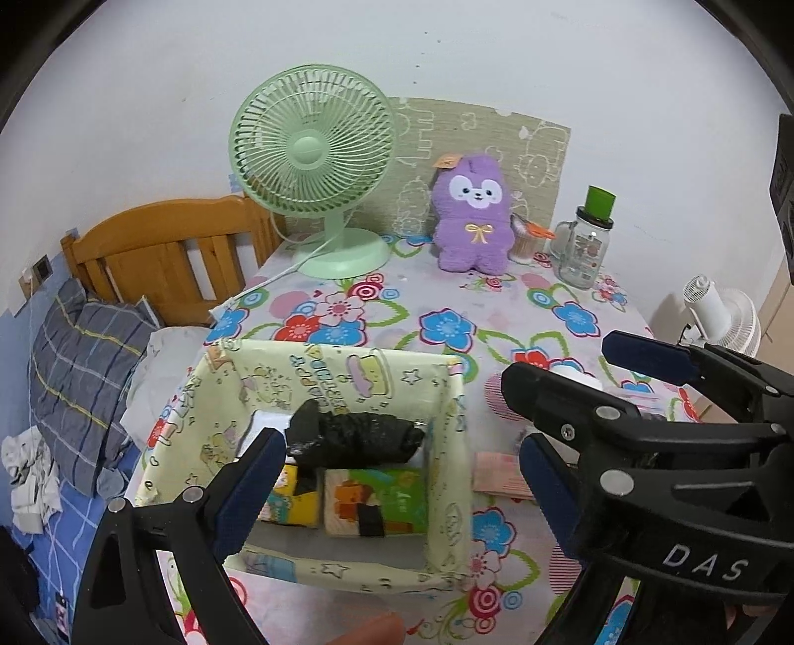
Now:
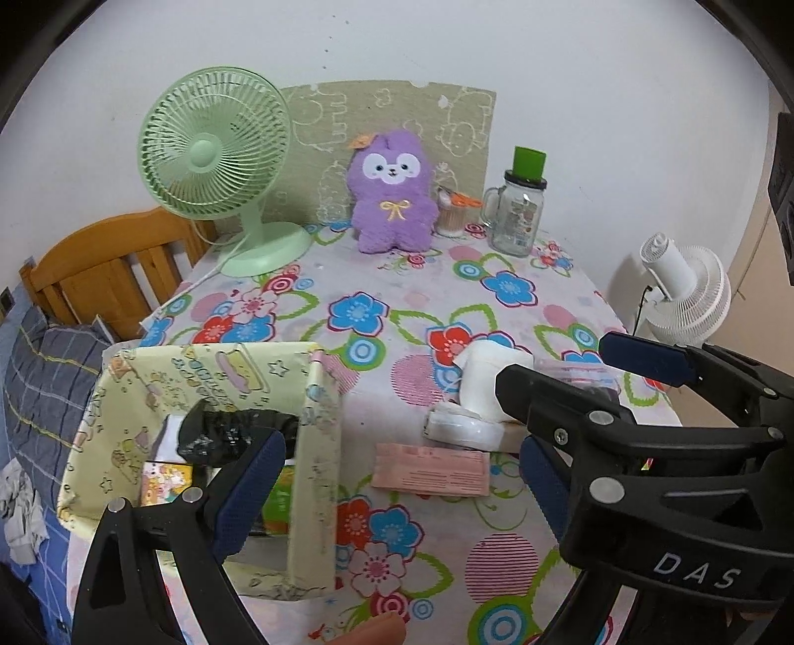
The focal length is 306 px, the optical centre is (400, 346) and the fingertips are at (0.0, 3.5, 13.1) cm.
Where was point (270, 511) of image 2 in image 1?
[389, 511]
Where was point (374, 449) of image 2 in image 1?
[474, 456]
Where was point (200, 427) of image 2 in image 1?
[316, 428]
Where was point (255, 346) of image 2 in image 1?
[391, 353]
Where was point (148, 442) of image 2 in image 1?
[235, 437]
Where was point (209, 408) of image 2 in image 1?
[318, 408]
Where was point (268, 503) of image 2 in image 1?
[388, 504]
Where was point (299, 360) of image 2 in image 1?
[435, 371]
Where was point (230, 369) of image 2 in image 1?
[358, 373]
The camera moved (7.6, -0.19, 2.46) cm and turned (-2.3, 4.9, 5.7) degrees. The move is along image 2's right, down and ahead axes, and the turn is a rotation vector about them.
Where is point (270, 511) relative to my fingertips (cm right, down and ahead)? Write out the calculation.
Match in image 1: (389, 511)
Lens distortion: too large to triangulate
Depth ≈ 17.3 cm
Right of the camera ≈ -8.9 cm
Down from the camera ≈ 11.2 cm
From the fingertips = (right, down, depth) - fingertips = (-8.9, 11.2, 17.3) - (0.0, 3.5, 13.1) = (-8.9, 7.7, 4.2) cm
Between the fingers? no
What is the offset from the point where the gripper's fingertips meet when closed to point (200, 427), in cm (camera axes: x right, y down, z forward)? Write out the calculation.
Match in image 1: (316, 428)
Lens distortion: too large to triangulate
Depth ≈ 19.0 cm
Right of the camera ≈ -15.2 cm
Down from the camera ≈ 6.1 cm
From the fingertips = (right, down, depth) - fingertips = (-15.2, 6.1, 19.0) - (0.0, 3.5, 13.1) = (-15.2, 2.6, 5.9) cm
Between the fingers? no
